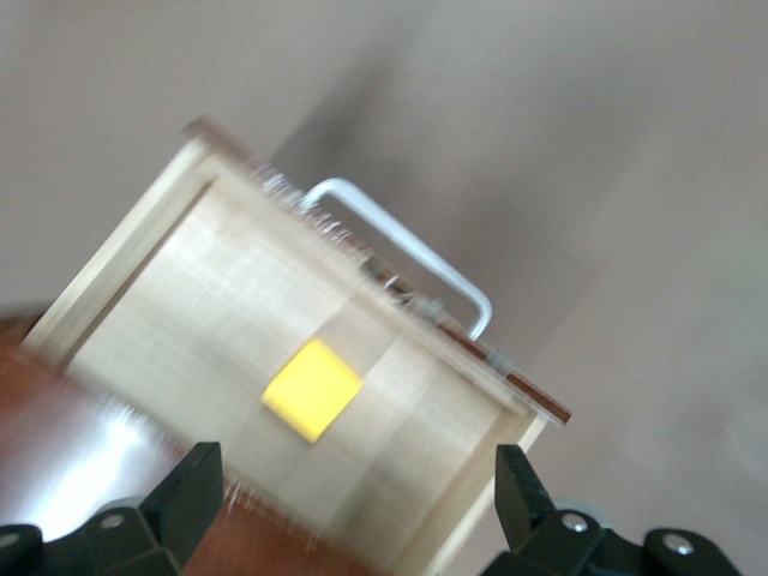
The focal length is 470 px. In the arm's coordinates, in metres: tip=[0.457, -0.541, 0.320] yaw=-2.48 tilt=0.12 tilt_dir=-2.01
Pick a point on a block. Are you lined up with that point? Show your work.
Block: pixel (312, 388)
Where the gripper would land: (348, 374)
Offset right in the image ≈ -0.025 m
Offset up in the image ≈ -0.007 m
Image right, in the arm's axes = (cos(yaw), sin(yaw)) = (cos(-2.48), sin(-2.48)) = (-0.789, -0.614)
Image up, in the arm's axes = (-sin(yaw), cos(yaw)) = (0.614, -0.789)
Move = offset right * image right + offset up * image up = -0.025 * (-0.789, -0.614) + (-0.007) * (0.614, -0.789) = (0.015, 0.021) m
Goal = tip + move = (0.457, -0.541) + (0.015, 0.021) = (0.472, -0.520) m
Distance to move = sqrt(0.015^2 + 0.021^2) = 0.026 m
Lined up (within 0.02 m)? 0.026 >= 0.02, so no
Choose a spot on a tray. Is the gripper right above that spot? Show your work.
Tray: pixel (179, 324)
Where the gripper would land: (348, 374)
Offset right in the image ≈ -0.117 m
Offset up in the image ≈ 0.039 m
Image right, in the arm's axes = (cos(yaw), sin(yaw)) = (cos(-2.48), sin(-2.48)) = (-0.789, -0.614)
Image up, in the arm's axes = (-sin(yaw), cos(yaw)) = (0.614, -0.789)
Move = offset right * image right + offset up * image up = -0.117 * (-0.789, -0.614) + 0.039 * (0.614, -0.789) = (0.116, 0.041) m
Goal = tip + move = (0.457, -0.541) + (0.116, 0.041) = (0.573, -0.500) m
Distance to move = sqrt(0.116^2 + 0.041^2) = 0.123 m
Lined up (within 0.02 m)? 0.123 >= 0.02, so no
